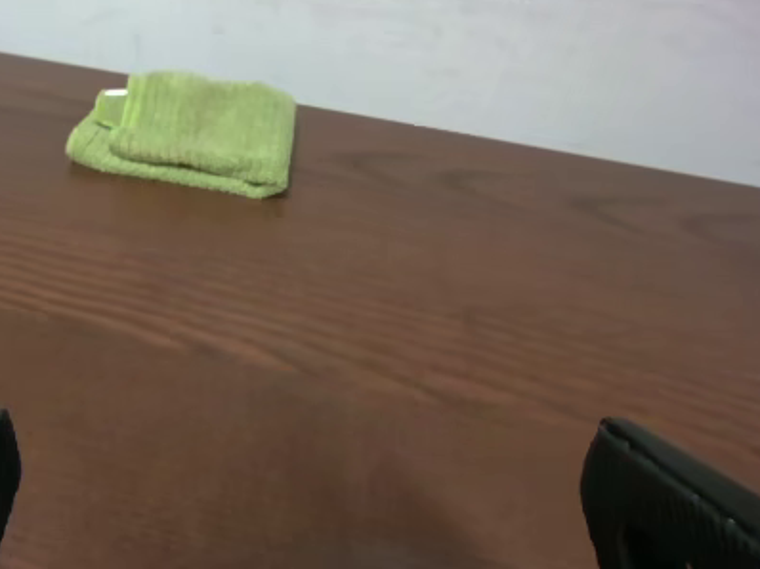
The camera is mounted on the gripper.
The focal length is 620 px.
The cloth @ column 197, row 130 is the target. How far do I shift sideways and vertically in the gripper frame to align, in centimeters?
Go 8 cm left and 7 cm down.

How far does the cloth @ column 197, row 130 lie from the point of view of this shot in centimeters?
I'd say 48 cm.

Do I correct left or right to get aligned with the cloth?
Pretty sure it's left.

